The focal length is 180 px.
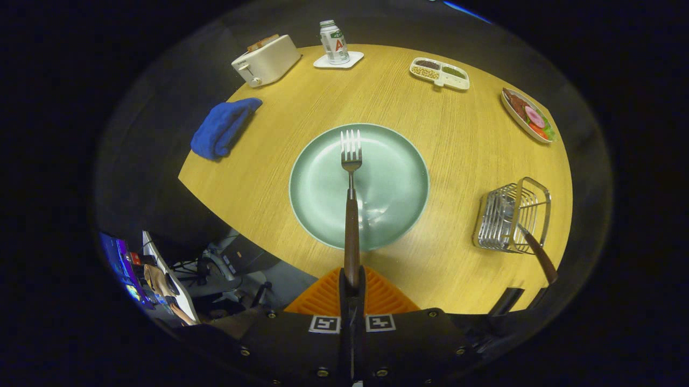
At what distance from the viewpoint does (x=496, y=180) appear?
0.770 feet

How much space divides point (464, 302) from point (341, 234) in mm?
255

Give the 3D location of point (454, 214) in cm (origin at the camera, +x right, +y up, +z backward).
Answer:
(16.2, -2.5, -24.0)

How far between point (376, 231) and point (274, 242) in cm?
17.5

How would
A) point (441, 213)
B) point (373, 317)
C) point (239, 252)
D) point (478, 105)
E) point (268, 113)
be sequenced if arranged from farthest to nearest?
point (239, 252) → point (268, 113) → point (478, 105) → point (441, 213) → point (373, 317)

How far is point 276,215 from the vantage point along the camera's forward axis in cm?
29.0

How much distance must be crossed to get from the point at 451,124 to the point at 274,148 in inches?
14.23

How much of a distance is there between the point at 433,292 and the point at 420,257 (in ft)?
0.243

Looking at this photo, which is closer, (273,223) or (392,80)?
(273,223)

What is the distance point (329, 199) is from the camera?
0.900 feet

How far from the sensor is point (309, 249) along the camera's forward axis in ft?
0.877

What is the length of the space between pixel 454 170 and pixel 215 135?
1.623ft

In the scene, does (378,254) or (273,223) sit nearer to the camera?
(378,254)

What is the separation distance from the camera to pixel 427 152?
27.0 cm

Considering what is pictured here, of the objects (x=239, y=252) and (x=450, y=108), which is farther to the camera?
(x=239, y=252)

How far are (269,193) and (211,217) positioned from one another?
0.943 metres

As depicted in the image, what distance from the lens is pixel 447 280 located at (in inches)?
8.54

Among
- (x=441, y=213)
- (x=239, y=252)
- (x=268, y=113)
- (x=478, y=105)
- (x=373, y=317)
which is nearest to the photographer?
(x=373, y=317)

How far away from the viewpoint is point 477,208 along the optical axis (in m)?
0.234

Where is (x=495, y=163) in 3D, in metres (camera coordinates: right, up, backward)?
(0.275, 0.080, -0.241)

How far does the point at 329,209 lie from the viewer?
0.271 m

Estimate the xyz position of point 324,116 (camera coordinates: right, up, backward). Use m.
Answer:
(-0.052, 0.200, -0.325)

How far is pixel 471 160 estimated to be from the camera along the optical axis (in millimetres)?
252
